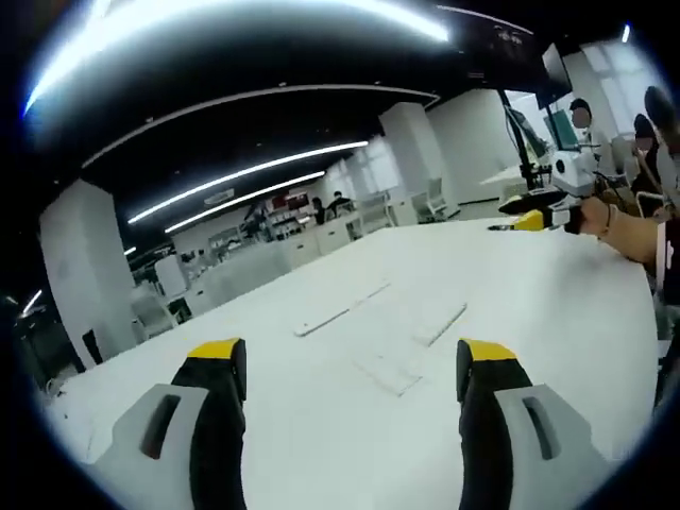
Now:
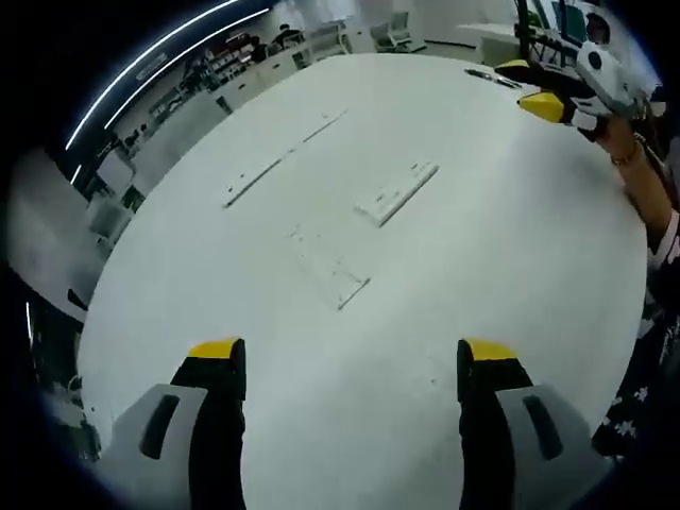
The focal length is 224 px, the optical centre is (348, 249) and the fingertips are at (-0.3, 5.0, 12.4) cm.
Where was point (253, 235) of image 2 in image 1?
[327, 356]
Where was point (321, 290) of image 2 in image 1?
[382, 387]
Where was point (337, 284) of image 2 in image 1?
[396, 381]
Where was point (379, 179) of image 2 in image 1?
[426, 315]
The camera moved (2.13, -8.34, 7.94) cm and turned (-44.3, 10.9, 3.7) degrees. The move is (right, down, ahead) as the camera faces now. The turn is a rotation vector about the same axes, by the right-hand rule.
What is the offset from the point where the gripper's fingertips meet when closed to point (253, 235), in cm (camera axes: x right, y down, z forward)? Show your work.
Same point in image 1: (327, 356)
Lens distortion: too large to triangulate
Estimated depth ≈ 26.9 cm
Right of the camera ≈ -12.2 cm
Down from the camera ≈ -1.8 cm
From the fingertips = (right, down, depth) − fingertips = (-12.2, -1.8, 26.9) − (-0.3, 5.0, 12.4) = (-11.9, -6.8, 14.5) cm
If I closed now, would that point be between the fingertips? no
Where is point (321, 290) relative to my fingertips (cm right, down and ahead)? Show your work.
Same point in image 1: (382, 387)
Lens distortion: too large to triangulate
Estimated depth ≈ 20.3 cm
Right of the camera = (x − centre x) × depth / focal length = (321 − 348) × 20.3 / 224 = -2.4 cm
Down from the camera = (y − centre y) × depth / focal length = (290 − 249) × 20.3 / 224 = 3.7 cm
From the fingertips = (right, down, depth) − fingertips = (-2.4, 3.7, 20.3) − (-0.3, 5.0, 12.4) = (-2.1, -1.3, 7.9) cm
If I closed now, would that point be between the fingertips? no
